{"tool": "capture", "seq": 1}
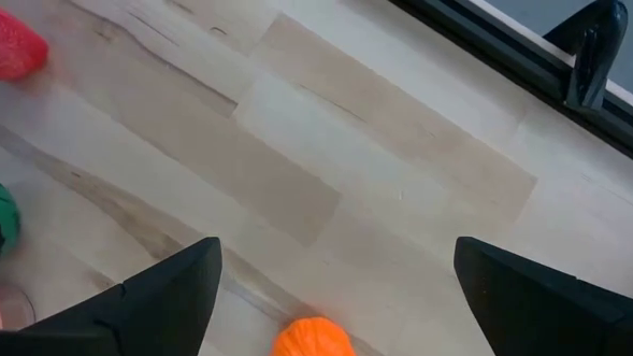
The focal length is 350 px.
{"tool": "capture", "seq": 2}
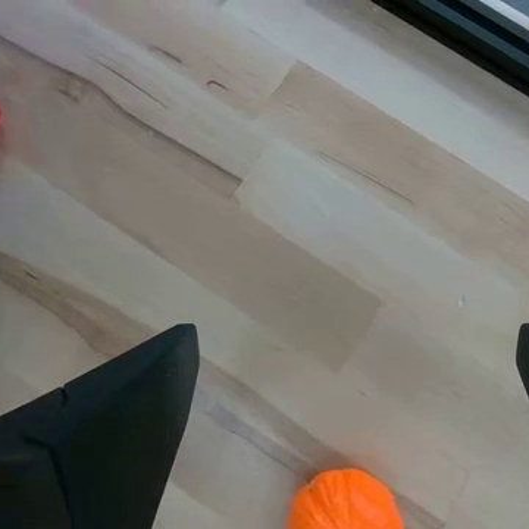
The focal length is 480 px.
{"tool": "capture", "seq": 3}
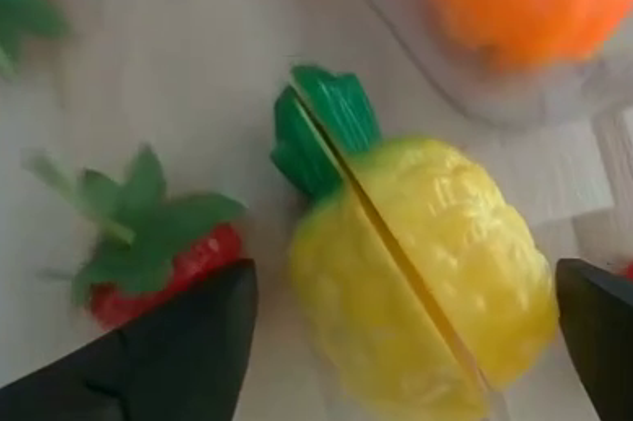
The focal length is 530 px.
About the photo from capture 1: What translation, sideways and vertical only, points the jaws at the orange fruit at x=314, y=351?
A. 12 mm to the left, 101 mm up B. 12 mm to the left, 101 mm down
B.
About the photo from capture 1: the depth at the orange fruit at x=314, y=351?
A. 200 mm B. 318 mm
A.
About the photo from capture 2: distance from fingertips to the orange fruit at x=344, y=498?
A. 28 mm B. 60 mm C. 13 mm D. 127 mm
D.
